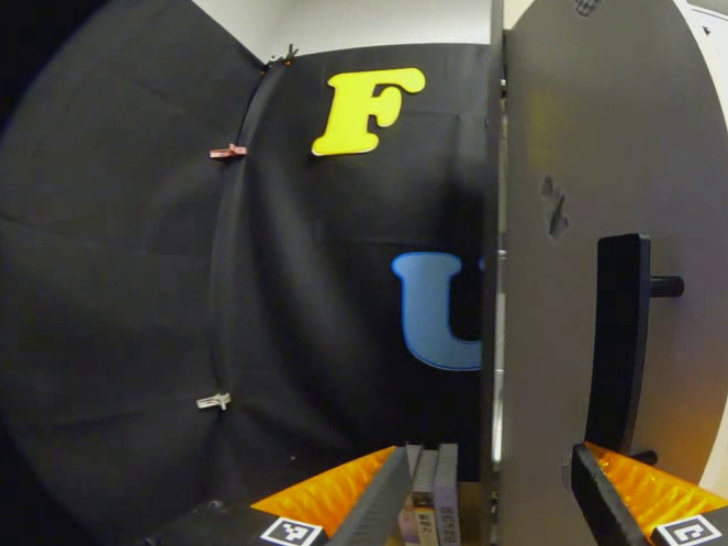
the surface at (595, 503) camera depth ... 3 in
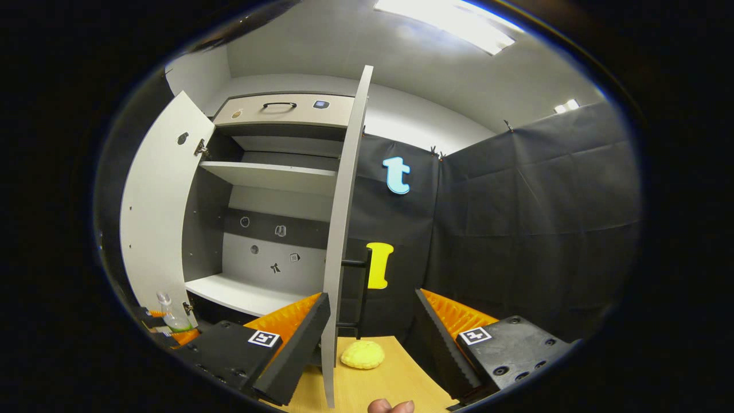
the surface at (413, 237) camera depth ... 45 in
